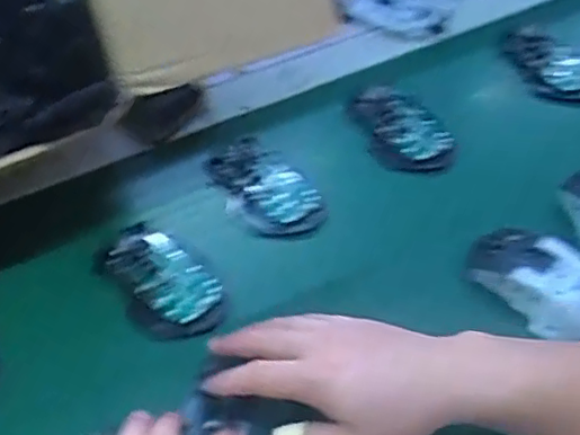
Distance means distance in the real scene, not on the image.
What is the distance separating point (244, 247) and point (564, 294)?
24.4 centimetres

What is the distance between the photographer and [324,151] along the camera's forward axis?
66.0 cm

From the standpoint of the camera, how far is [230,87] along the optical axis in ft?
2.237

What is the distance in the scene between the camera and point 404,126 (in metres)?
0.674

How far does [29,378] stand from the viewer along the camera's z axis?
1.716 ft

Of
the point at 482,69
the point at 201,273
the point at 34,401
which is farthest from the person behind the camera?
the point at 482,69

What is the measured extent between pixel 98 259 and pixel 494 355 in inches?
11.80

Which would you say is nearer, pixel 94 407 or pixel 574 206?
pixel 94 407

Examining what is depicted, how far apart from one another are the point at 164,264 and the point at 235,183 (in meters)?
0.103

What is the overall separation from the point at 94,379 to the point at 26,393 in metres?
0.048

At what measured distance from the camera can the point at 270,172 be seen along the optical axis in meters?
0.639

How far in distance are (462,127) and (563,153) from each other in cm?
9.0

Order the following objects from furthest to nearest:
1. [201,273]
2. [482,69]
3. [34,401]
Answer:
[482,69] > [201,273] > [34,401]

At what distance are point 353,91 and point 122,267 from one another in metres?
0.294

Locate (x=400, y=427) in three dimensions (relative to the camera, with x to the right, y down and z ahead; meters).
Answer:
(0.066, 0.125, 0.439)

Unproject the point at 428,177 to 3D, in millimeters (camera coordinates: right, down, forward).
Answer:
(122, -35, 650)

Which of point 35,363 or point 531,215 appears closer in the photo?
point 35,363

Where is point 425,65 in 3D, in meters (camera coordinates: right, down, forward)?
(0.137, -0.153, 0.746)

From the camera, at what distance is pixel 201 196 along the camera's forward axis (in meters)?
0.620

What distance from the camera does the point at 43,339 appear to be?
0.533 meters

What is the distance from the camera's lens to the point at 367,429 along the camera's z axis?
1.443ft

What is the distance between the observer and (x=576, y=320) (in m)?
0.539

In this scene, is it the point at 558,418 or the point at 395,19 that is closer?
the point at 558,418
